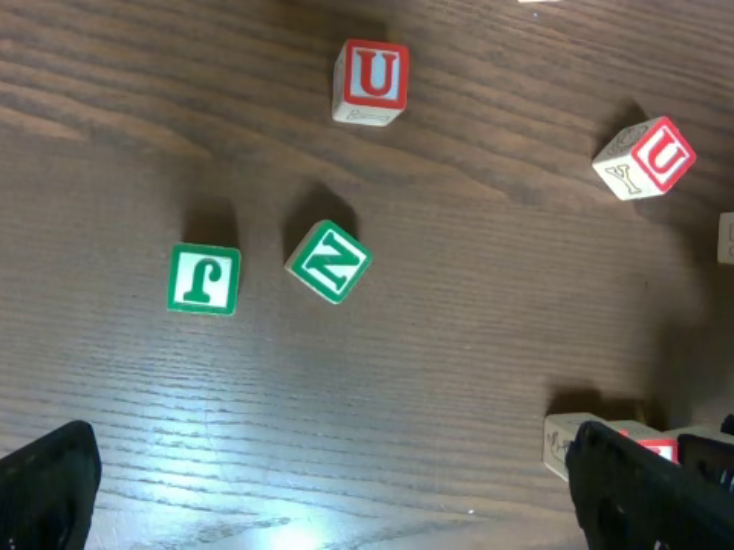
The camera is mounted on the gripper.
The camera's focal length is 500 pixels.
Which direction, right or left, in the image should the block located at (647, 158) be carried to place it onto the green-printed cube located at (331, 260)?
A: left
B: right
A

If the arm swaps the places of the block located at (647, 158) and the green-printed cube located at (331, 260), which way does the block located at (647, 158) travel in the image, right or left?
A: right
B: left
B

